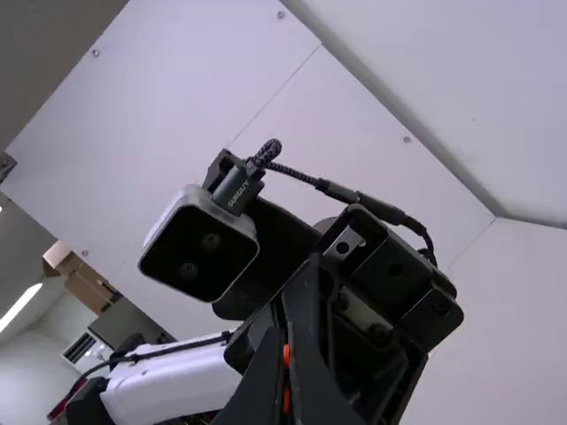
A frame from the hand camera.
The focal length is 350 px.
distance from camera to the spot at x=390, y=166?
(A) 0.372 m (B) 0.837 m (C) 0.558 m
(B)
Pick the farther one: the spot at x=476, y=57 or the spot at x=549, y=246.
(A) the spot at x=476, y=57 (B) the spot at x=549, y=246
(B)
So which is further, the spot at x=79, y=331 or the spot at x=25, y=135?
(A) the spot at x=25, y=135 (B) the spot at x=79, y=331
(B)
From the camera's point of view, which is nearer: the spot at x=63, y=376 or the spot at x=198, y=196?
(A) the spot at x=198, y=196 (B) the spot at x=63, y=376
(A)
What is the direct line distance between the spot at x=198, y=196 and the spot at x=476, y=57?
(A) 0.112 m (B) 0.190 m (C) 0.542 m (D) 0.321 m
(C)
